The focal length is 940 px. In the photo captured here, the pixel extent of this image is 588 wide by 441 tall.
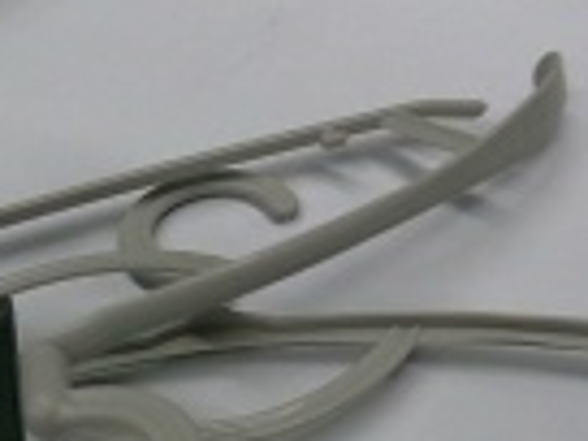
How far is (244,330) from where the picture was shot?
11.10 inches

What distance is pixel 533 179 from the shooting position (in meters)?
0.337

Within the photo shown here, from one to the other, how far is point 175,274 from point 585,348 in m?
0.130

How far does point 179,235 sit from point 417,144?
0.098 meters

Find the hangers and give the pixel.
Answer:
(356, 214)

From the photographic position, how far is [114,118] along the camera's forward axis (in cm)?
39.5

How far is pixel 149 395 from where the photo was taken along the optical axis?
265 millimetres

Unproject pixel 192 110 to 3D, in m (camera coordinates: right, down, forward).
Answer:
(-0.042, -0.045, 0.395)

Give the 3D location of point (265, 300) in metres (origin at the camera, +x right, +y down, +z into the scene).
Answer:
(-0.009, 0.026, 0.301)

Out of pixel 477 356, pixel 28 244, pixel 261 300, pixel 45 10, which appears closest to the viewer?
pixel 477 356

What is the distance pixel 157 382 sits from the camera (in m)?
0.275

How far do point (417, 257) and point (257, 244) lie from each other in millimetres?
55

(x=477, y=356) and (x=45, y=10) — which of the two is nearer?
(x=477, y=356)

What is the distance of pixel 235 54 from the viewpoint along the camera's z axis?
0.428 meters

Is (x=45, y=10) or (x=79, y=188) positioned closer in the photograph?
(x=79, y=188)

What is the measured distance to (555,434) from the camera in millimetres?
248

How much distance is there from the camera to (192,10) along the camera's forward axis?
1.527 ft
